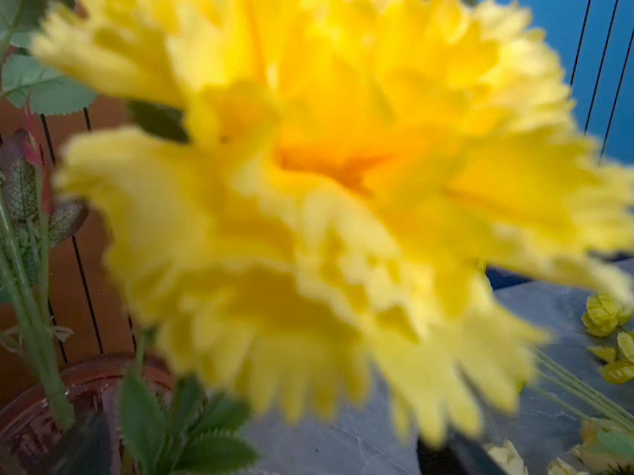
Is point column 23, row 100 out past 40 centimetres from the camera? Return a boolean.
false
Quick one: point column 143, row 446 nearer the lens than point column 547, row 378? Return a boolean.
true
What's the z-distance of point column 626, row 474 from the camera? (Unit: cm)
38.6 centimetres
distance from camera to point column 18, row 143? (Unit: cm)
16.9 centimetres
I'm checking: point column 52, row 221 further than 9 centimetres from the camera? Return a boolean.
true
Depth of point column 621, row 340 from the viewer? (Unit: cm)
45.4 centimetres
